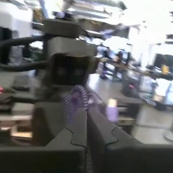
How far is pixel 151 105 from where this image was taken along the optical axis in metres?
4.648

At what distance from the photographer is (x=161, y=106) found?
4.494 metres

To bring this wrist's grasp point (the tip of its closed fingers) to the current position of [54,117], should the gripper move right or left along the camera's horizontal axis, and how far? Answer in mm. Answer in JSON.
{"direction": "left", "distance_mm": 31}

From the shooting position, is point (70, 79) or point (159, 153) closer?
point (159, 153)

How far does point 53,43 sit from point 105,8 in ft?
19.008

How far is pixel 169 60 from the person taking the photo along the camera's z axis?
5.002 metres

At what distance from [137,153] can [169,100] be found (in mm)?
5190

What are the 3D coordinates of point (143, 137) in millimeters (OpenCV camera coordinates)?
(1011, 902, 2864)

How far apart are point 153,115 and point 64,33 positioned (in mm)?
4209

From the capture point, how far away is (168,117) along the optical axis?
4.031m

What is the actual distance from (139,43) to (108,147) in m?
5.753

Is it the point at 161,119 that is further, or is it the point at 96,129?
the point at 161,119

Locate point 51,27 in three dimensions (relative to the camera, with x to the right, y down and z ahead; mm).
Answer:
(-49, -82, 212)

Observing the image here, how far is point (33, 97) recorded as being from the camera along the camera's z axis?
108.1 cm

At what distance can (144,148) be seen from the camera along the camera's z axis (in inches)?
1.54

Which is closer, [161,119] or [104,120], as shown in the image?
[104,120]

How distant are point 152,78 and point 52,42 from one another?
547.8 cm

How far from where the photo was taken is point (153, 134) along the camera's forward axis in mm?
3027

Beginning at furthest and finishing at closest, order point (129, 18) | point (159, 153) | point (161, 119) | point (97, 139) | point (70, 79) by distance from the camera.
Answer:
point (129, 18) > point (161, 119) > point (70, 79) > point (97, 139) > point (159, 153)

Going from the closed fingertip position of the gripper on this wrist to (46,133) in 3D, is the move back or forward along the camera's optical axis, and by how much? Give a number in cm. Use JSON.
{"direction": "forward", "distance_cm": 4.0}

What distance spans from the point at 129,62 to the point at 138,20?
1341 mm

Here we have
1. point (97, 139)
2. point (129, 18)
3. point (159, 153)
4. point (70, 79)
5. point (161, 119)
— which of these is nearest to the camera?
point (159, 153)

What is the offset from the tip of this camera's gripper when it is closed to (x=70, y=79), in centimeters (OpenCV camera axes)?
(-2.1, -2.8, 8.8)

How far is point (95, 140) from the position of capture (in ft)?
0.258

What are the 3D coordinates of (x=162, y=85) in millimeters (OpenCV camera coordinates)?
(2397, -38, 5175)

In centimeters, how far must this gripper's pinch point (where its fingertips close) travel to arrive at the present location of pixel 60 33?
14.4

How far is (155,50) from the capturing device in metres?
5.169
